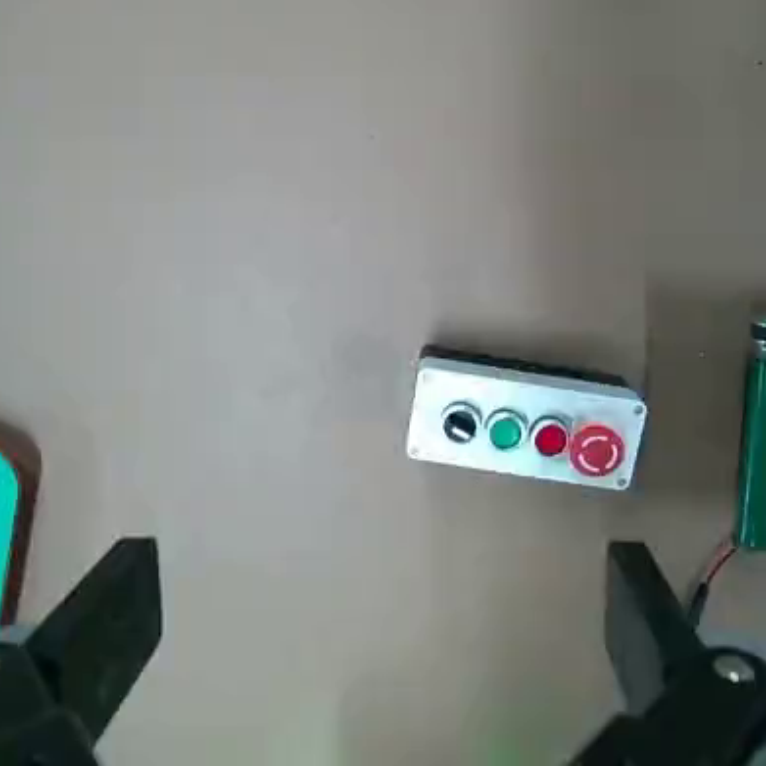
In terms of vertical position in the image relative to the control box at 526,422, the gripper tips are further down.
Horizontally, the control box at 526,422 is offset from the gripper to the right.
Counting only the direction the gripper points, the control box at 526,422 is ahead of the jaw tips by 39.3 cm.
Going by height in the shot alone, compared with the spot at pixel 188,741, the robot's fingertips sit higher.
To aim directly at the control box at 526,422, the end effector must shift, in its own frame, down.
